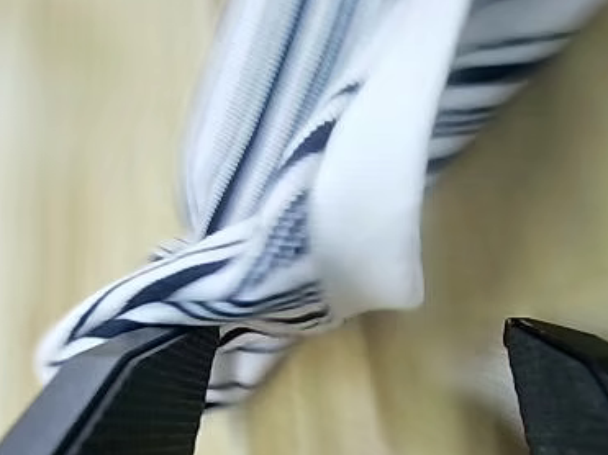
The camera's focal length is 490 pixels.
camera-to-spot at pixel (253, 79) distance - 6.0 in.
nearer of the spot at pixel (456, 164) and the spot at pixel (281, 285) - The spot at pixel (281, 285).
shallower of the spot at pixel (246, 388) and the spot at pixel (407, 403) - The spot at pixel (407, 403).
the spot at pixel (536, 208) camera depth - 3.9 in.
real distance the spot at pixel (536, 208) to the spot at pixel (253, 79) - 3.5 in.
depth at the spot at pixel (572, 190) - 3.7 in.
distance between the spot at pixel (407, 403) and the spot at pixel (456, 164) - 2.2 in.
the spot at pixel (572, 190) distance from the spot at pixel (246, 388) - 3.8 in.
